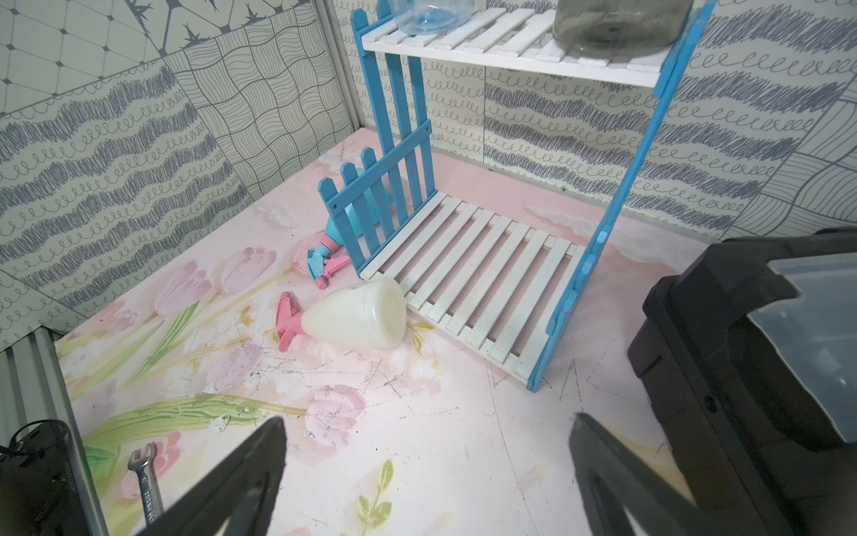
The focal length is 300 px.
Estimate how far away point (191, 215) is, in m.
0.613
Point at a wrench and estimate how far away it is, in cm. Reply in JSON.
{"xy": [146, 483], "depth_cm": 33.3}
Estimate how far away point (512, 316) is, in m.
0.383
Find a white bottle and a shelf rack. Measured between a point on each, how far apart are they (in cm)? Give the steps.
White bottle: pixel (357, 319), depth ≈ 34.4 cm
Shelf rack: pixel (482, 278), depth ≈ 42.3 cm
Offset in the image plane ≈ 16.4 cm
Depth offset = 42.3 - 34.4 = 7.9 cm
Straight-line distance = √(offset in the image plane² + depth offset²) = √(16.4² + 7.9²) = 18.2 cm
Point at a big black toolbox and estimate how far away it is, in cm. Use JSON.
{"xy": [751, 370], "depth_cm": 19.9}
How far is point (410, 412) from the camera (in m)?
0.347
